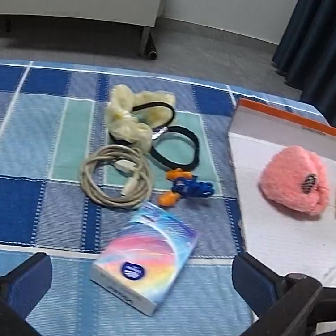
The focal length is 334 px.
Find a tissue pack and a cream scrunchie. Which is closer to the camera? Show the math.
Tissue pack: pixel (144, 263), depth: about 22.3 cm
Cream scrunchie: pixel (128, 118), depth: about 31.4 cm
Compare the depths: 22.3 < 31.4
Answer: tissue pack
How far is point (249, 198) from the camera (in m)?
0.319
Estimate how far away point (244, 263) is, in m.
0.132
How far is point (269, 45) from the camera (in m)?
1.674
